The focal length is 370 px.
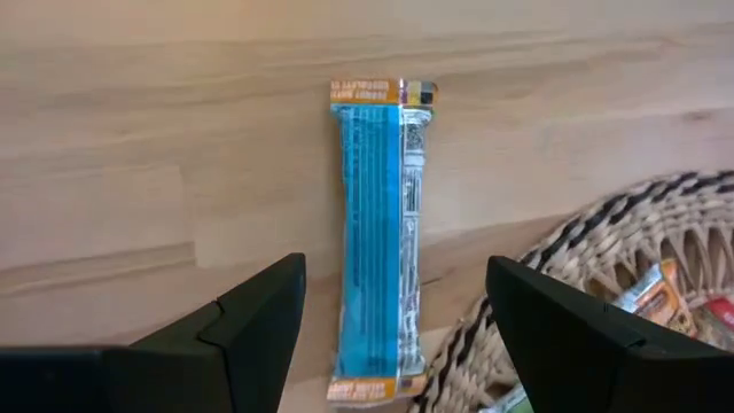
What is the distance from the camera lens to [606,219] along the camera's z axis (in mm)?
183

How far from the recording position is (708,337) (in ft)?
0.591

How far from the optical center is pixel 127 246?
0.442 ft

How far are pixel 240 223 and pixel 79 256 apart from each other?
5.6 centimetres

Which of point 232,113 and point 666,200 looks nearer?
point 232,113

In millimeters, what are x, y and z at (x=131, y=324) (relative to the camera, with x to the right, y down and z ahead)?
(-89, 42, 136)

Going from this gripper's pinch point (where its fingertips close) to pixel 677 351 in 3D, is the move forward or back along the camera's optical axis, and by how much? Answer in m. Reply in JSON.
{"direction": "back", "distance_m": 0.053}

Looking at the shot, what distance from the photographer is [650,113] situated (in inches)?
7.41

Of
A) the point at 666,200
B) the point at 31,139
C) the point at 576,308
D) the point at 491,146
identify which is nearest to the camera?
the point at 576,308

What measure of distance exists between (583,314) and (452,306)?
0.101 m

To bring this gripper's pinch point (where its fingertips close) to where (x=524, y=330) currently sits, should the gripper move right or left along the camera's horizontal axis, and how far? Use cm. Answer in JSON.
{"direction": "right", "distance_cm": 2.6}

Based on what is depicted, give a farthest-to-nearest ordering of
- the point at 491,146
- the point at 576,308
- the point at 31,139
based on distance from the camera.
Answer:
the point at 491,146, the point at 31,139, the point at 576,308

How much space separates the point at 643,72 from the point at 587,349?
0.182m

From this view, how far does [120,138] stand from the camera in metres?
0.132

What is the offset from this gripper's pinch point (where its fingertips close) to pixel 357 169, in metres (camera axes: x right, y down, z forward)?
(-0.015, -0.035, 0.033)

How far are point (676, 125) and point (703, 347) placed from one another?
18.2 cm

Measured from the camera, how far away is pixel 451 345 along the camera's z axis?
0.547ft

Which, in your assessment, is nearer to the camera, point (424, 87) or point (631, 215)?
point (424, 87)

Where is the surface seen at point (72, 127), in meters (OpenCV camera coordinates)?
(-0.104, -0.029, 0.128)

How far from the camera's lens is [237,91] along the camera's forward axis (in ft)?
0.461

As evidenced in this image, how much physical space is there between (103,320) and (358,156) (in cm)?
11.1

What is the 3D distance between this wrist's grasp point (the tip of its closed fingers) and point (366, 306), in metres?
0.041

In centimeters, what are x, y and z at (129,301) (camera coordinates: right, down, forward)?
(-8.9, 3.4, 13.6)

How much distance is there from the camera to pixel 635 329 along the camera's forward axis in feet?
0.211

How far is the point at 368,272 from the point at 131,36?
12.1 centimetres

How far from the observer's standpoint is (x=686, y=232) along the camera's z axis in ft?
0.619

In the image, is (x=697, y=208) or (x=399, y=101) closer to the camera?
(x=399, y=101)
